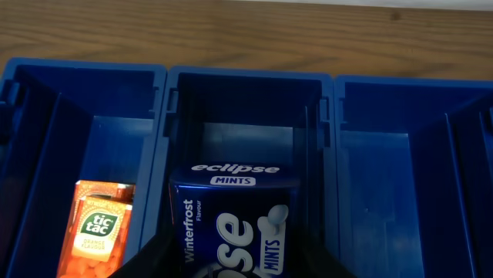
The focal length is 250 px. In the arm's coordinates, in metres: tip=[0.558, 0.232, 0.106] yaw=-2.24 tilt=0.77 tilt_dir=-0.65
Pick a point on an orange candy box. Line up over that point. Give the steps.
Orange candy box: at (100, 228)
Going straight down, the gripper lands at: (245, 219)
Gap right in the picture ≈ -0.094 m
Gap up in the picture ≈ -0.010 m
Picture right, in the arm's axes = (cos(yaw), sin(yaw)) = (cos(-2.24), sin(-2.24)) = (-0.620, -0.784)
Picture up, in the arm's axes = (-sin(yaw), cos(yaw)) = (0.784, -0.620)
Move = gap right × picture right + gap up × picture up = -0.094 × (-0.620, -0.784) + (-0.010) × (0.784, -0.620) = (0.050, 0.080) m
Target = tip + move = (0.558, 0.232) + (0.050, 0.080) = (0.608, 0.312) m
Length of the move = √(0.050² + 0.080²) = 0.094 m
Lined up to begin with (within 0.02 m)? 0.094 ≥ 0.02, so no
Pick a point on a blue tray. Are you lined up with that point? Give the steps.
Blue tray: at (250, 74)
Going straight down, the gripper lands at: (245, 219)
Gap right in the picture ≈ 0.001 m
Gap up in the picture ≈ 0.085 m
Picture right, in the arm's axes = (cos(yaw), sin(yaw)) = (cos(-2.24), sin(-2.24)) = (-0.620, -0.784)
Picture up, in the arm's axes = (-sin(yaw), cos(yaw)) = (0.784, -0.620)
Move = gap right × picture right + gap up × picture up = 0.001 × (-0.620, -0.784) + 0.085 × (0.784, -0.620) = (0.066, -0.053) m
Target = tip + move = (0.558, 0.232) + (0.066, -0.053) = (0.624, 0.179) m
Length of the move = √(0.066² + (-0.053)²) = 0.085 m
Lined up (within 0.02 m)? 0.085 ≥ 0.02, so no
